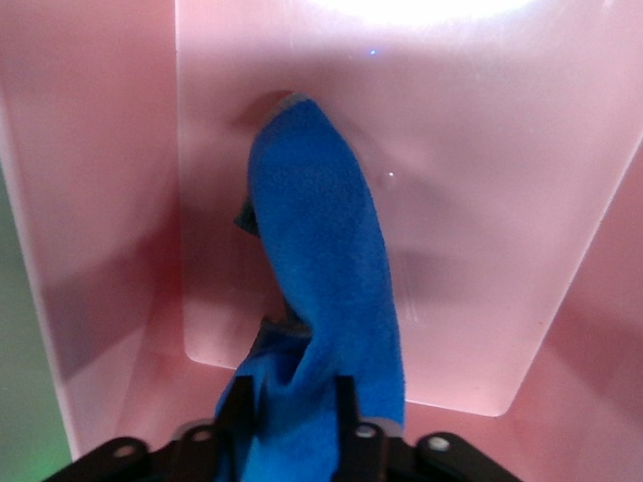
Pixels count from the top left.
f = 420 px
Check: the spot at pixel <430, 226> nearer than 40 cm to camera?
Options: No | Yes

Yes

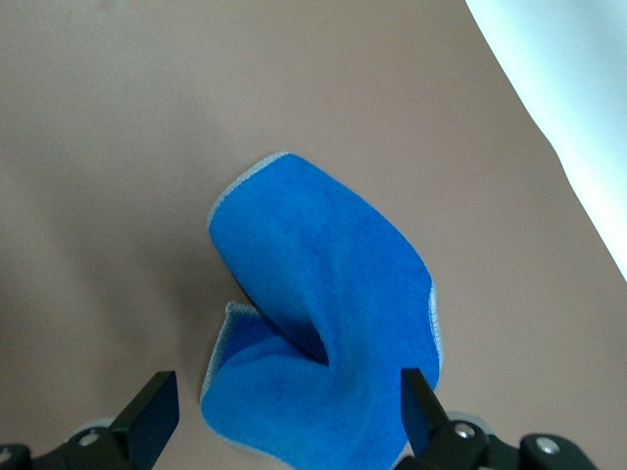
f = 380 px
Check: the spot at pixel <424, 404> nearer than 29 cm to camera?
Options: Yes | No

Yes

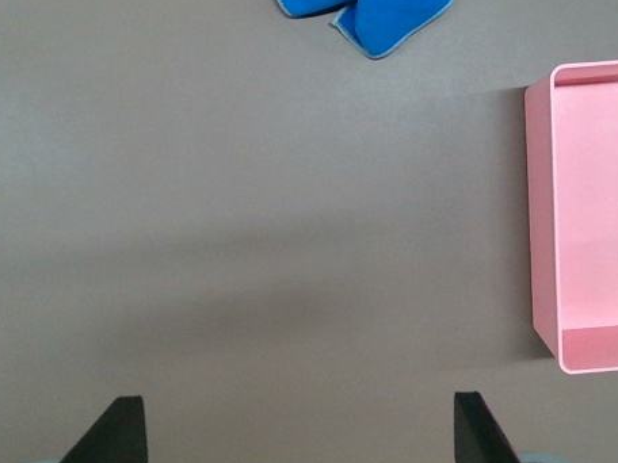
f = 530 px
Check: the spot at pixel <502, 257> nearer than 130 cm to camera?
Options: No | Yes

Yes

